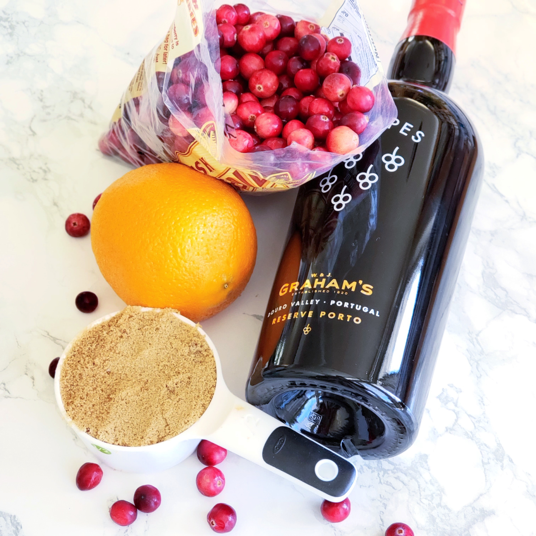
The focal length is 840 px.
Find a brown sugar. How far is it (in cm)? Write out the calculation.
Location: (137, 377)
Edge pixels: (61, 397), (214, 358)
Size in the image = sqrt((214 - 61)^2 + (397 - 358)^2) = 158 px
True size ≈ 8.1 cm
Distance = focal length * true size / size in the image = 840 * 8.1 / 158 = 43.1 cm
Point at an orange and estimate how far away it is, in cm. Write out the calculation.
Location: (173, 240)
Edge pixels: (96, 205), (250, 274)
Size in the image = sqrt((250 - 96)^2 + (274 - 205)^2) = 169 px
True size ≈ 8.9 cm
Distance = focal length * true size / size in the image = 840 * 8.9 / 169 = 44.2 cm
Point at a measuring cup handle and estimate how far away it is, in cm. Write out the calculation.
Location: (284, 451)
Edge pixels: (225, 420), (351, 487)
Size in the image = sqrt((351 - 225)^2 + (487 - 420)^2) = 143 px
True size ≈ 7.3 cm
Distance = focal length * true size / size in the image = 840 * 7.3 / 143 = 42.9 cm
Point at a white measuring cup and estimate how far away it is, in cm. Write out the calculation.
Location: (230, 436)
Edge pixels: (56, 399), (354, 468)
Size in the image = sqrt((354 - 56)^2 + (468 - 399)^2) = 306 px
True size ≈ 15.6 cm
Distance = focal length * true size / size in the image = 840 * 15.6 / 306 = 42.8 cm
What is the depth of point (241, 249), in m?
0.453
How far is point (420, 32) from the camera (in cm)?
46.5
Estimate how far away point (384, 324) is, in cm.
41.5
